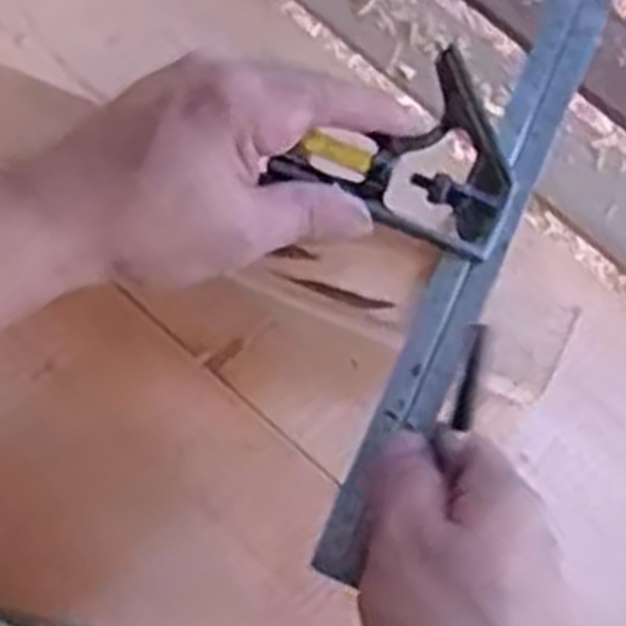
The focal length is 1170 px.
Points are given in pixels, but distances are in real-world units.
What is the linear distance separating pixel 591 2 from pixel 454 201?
0.111 m

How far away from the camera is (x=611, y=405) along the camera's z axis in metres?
0.523

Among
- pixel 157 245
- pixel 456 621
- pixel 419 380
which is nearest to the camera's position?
pixel 456 621

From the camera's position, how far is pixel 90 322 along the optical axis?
1.738 feet

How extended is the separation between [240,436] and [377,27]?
213 millimetres

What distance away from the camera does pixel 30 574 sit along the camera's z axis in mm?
520

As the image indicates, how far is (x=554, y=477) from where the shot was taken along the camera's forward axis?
20.43 inches

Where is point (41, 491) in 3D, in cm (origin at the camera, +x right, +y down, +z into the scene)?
(-12.1, 8.0, 52.6)

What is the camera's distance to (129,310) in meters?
0.531

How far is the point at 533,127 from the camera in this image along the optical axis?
0.497 meters

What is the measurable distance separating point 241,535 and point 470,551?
0.518ft

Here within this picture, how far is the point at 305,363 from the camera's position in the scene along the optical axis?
0.537m

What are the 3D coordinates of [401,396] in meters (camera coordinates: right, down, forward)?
(0.037, 0.034, 0.479)

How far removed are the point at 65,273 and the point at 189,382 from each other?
0.376ft

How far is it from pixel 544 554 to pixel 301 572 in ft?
0.485

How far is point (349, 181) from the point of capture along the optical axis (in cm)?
49.5

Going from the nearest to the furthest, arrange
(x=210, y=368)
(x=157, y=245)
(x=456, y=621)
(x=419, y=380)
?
(x=456, y=621)
(x=157, y=245)
(x=419, y=380)
(x=210, y=368)

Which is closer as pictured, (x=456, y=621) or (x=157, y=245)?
(x=456, y=621)

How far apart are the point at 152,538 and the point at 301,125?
20.0 centimetres

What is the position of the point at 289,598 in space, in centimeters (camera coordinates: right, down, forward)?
(-1.0, 12.6, 51.4)

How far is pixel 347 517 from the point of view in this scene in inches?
18.35

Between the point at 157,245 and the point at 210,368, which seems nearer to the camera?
the point at 157,245
